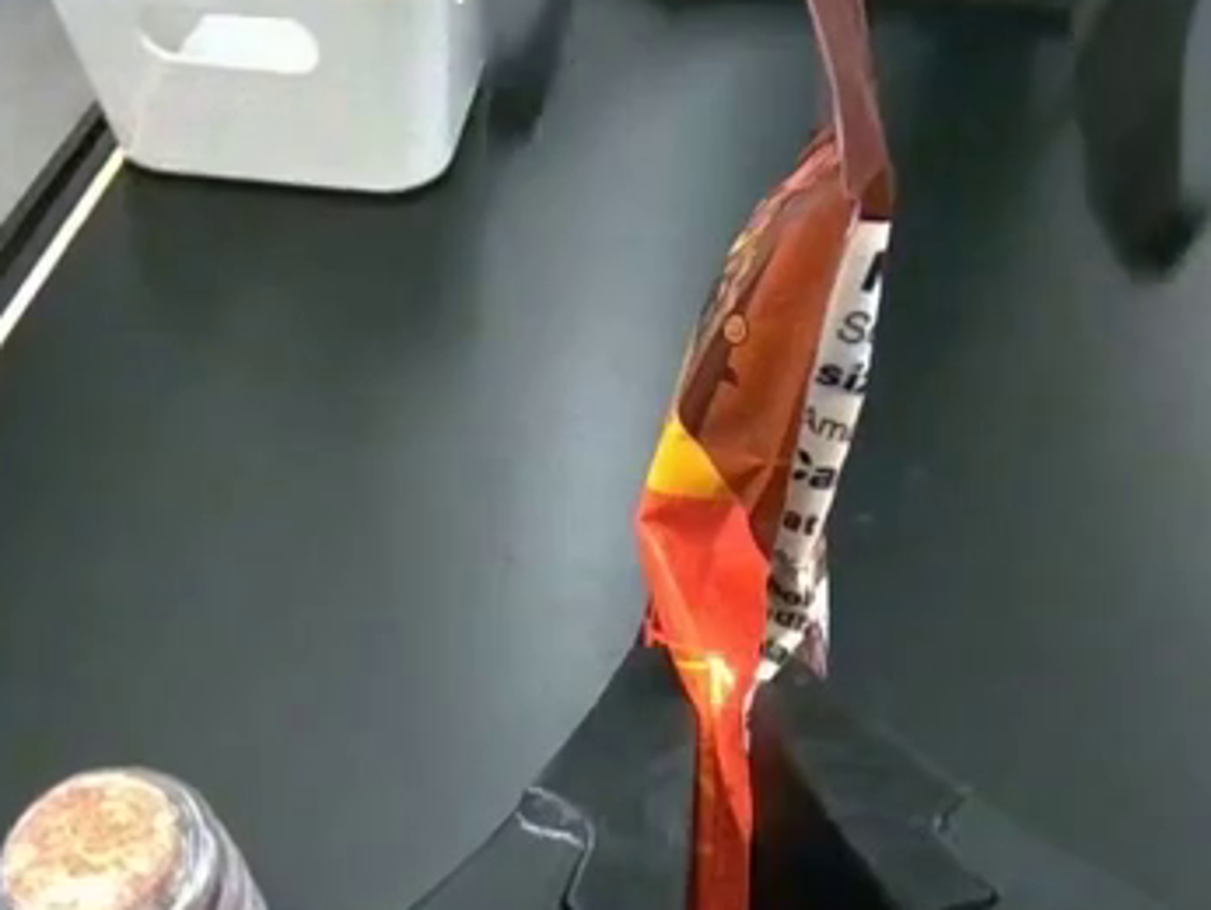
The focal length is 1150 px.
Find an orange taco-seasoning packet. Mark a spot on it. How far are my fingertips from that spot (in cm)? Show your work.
Where the fingertips would meet: at (726, 709), depth: about 10.9 cm
Orange taco-seasoning packet: at (754, 439), depth: about 9.5 cm
Ahead = object depth - fingertip depth = 9.5 - 10.9 = -1.4 cm
Right of the fingertips: about 0.1 cm
Down from the fingertips: about -2.5 cm
Total distance = sqrt(ahead^2 + right^2 + down^2) = sqrt((-1.4)^2 + 0.1^2 + (-2.5)^2) = 2.9 cm
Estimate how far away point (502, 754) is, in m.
0.274
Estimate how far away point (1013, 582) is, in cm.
31.3
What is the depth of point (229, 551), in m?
0.310
